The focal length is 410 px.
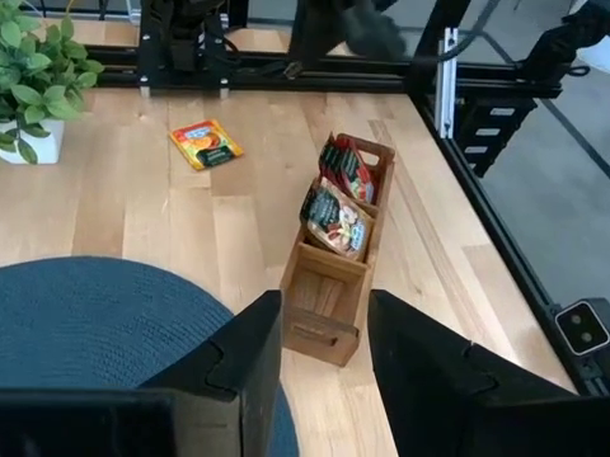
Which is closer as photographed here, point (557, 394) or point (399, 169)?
point (557, 394)

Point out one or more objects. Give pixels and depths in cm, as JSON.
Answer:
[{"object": "dark round mat", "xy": [45, 319], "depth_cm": 35.0}]

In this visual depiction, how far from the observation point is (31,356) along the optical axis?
329mm

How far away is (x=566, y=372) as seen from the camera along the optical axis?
1.383ft

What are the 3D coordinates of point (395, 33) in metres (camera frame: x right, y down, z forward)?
(0.070, -0.151, 0.323)

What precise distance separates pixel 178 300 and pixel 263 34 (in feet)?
1.698

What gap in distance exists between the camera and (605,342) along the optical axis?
394mm

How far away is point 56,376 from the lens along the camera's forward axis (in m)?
0.324

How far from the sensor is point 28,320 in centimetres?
34.6

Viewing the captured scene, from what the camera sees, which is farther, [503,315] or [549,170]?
[549,170]

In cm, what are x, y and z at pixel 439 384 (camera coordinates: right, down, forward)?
(2.3, 2.7, 7.2)

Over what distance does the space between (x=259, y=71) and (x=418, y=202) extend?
0.300 meters

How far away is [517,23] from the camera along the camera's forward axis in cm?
286.3

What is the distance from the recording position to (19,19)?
34.6cm

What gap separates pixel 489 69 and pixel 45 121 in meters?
0.692

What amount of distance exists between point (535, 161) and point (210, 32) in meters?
1.929

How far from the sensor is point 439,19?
595 mm

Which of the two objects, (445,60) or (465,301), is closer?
(465,301)
